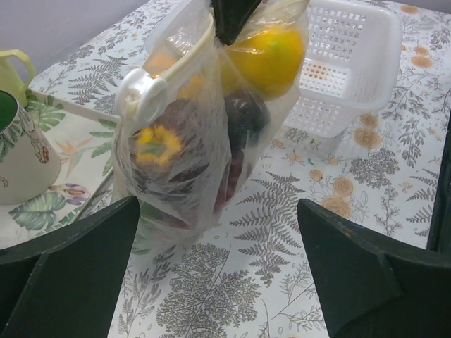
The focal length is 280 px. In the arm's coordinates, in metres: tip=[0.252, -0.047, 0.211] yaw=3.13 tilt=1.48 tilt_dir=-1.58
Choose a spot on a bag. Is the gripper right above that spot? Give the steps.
Bag: at (206, 103)
Spot straight below the gripper: (223, 286)
Error right in the image ≈ -0.007 m
Error up in the image ≈ 0.053 m
Image right, in the arm's axes = (cos(yaw), sin(yaw)) = (cos(3.13), sin(3.13)) = (-1.000, 0.012)
Image up, in the arm's axes = (-sin(yaw), cos(yaw)) = (-0.012, -1.000)
Move = error right × image right + error up × image up = -0.007 × (-1.000, 0.012) + 0.053 × (-0.012, -1.000) = (0.006, -0.053) m
Goal = tip + move = (0.252, -0.047) + (0.006, -0.053) = (0.258, -0.100) m
Length of the move = √(0.006² + (-0.053)²) = 0.053 m
Lined up (within 0.02 m)? 0.053 ≥ 0.02, so no
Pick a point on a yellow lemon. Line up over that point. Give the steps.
Yellow lemon: at (268, 58)
Spot straight below the gripper: (223, 286)
Error right in the image ≈ 0.036 m
Error up in the image ≈ 0.107 m
Image right, in the arm's axes = (cos(yaw), sin(yaw)) = (cos(3.13), sin(3.13)) = (-1.000, 0.012)
Image up, in the arm's axes = (-sin(yaw), cos(yaw)) = (-0.012, -1.000)
Move = error right × image right + error up × image up = 0.036 × (-1.000, 0.012) + 0.107 × (-0.012, -1.000) = (-0.037, -0.107) m
Goal = tip + move = (0.252, -0.047) + (-0.037, -0.107) = (0.215, -0.154) m
Length of the move = √((-0.037)² + (-0.107)²) = 0.113 m
Lined up before moving (within 0.02 m)? 0.113 ≥ 0.02, so no
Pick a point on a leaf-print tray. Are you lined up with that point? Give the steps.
Leaf-print tray: at (79, 132)
Spot straight below the gripper: (223, 286)
Error right in the image ≈ -0.232 m
Error up in the image ≈ 0.230 m
Image right, in the arm's axes = (cos(yaw), sin(yaw)) = (cos(3.13), sin(3.13)) = (-1.000, 0.012)
Image up, in the arm's axes = (-sin(yaw), cos(yaw)) = (-0.012, -1.000)
Move = error right × image right + error up × image up = -0.232 × (-1.000, 0.012) + 0.230 × (-0.012, -1.000) = (0.229, -0.233) m
Goal = tip + move = (0.252, -0.047) + (0.229, -0.233) = (0.481, -0.280) m
Length of the move = √(0.229² + (-0.233)²) = 0.327 m
Lined up (within 0.02 m)? 0.327 ≥ 0.02, so no
